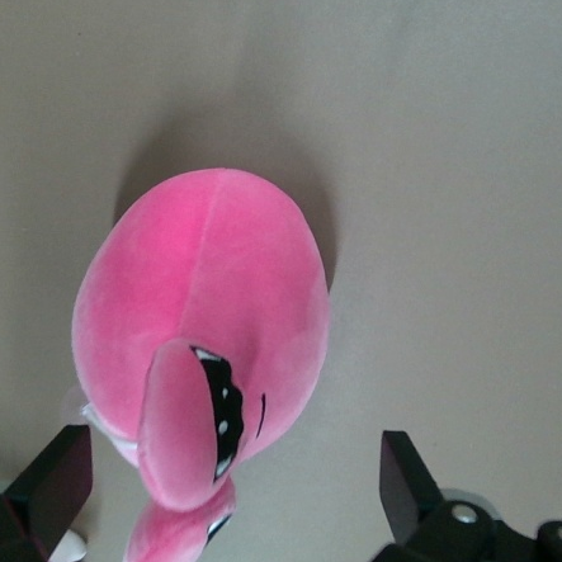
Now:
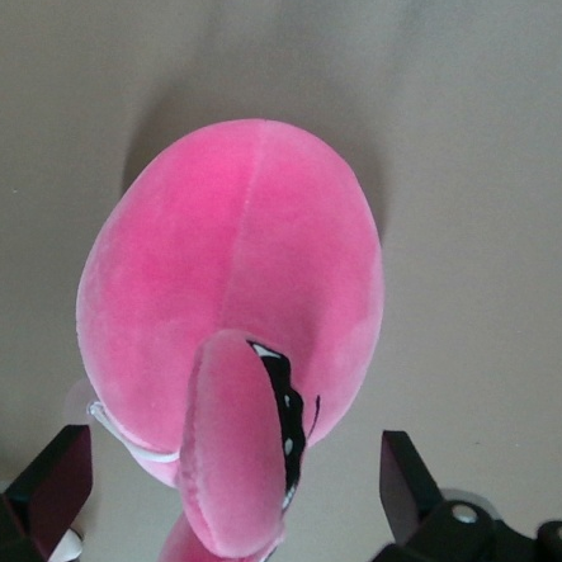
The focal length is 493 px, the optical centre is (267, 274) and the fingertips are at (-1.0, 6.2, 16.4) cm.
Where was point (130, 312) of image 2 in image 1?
[110, 328]
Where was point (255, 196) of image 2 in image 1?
[209, 233]
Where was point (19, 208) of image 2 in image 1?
[28, 244]
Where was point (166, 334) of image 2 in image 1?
[137, 345]
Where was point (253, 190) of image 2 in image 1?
[208, 229]
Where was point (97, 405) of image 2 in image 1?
[88, 406]
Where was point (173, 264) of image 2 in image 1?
[143, 289]
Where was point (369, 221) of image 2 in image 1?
[312, 250]
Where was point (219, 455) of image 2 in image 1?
[160, 427]
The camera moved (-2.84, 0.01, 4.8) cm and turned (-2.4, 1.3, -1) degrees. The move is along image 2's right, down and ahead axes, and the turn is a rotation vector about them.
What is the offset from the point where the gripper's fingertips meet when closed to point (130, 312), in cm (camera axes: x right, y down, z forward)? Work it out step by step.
In image 1: (110, 328)
Lens distortion: small
With the camera's turn undone = (110, 328) rotated by (2.4, -1.3, 1) degrees = (97, 305)
Disparity in x = 97 - 130 = -33 px
Pixels from centre = 97 - 267 = -170 px
Depth = (focal length * move right - pixels from centre * move ahead) / disparity = (493 * (-2.84) - (-170) * 4.8) / (-33) = (-1400.12 - (-816)) / (-33) = -584.12 / (-33) = 17.7 cm
Right of the camera = (x - centre x) * depth / focal length = (130 - 267) * 17.7 / 493 = -4.9 cm
Down from the camera = (y - centre y) * depth / focal length = (312 - 274) * 17.7 / 493 = 1.4 cm
From the fingertips = (right, down, depth) - fingertips = (-4.9, 1.4, 17.7) - (-1.0, 6.2, 16.4) = (-3.9, -4.8, 1.3) cm
If I closed now, would that point be between the fingertips? no
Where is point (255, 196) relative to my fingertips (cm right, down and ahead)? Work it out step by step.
In image 1: (209, 233)
Lens distortion: small
With the camera's turn undone = (209, 233) rotated by (2.4, -1.3, 1) degrees = (198, 211)
Disparity in x = 198 - 255 = -57 px
Pixels from centre = 198 - 267 = -69 px
Depth = (focal length * move right - pixels from centre * move ahead) / disparity = (493 * (-2.84) - (-69) * 4.8) / (-57) = (-1400.12 - (-331.2)) / (-57) = -1068.92 / (-57) = 18.8 cm
Right of the camera = (x - centre x) * depth / focal length = (255 - 267) * 18.8 / 493 = -0.5 cm
Down from the camera = (y - centre y) * depth / focal length = (196 - 274) * 18.8 / 493 = -3.0 cm
From the fingertips = (right, down, depth) - fingertips = (-0.5, -3.0, 18.8) - (-1.0, 6.2, 16.4) = (0.5, -9.2, 2.4) cm
If I closed now, would that point be between the fingertips? no
